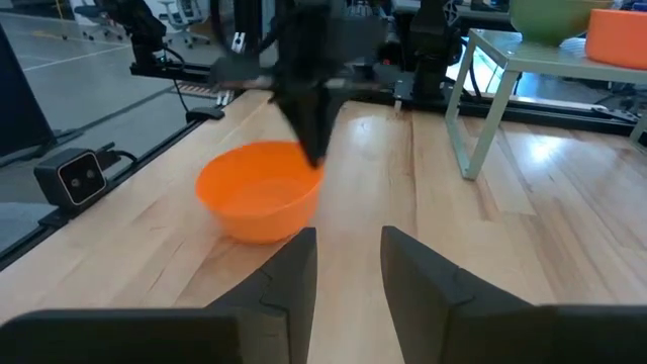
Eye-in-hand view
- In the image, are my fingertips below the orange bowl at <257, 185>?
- Yes.
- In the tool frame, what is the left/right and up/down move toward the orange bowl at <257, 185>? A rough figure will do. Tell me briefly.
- Shift 0.08 metres left and 0.08 metres down.
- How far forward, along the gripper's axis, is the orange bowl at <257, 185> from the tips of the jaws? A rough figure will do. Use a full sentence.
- In the gripper's forward direction, the gap from the tips to the orange bowl at <257, 185> measures 0.26 metres.
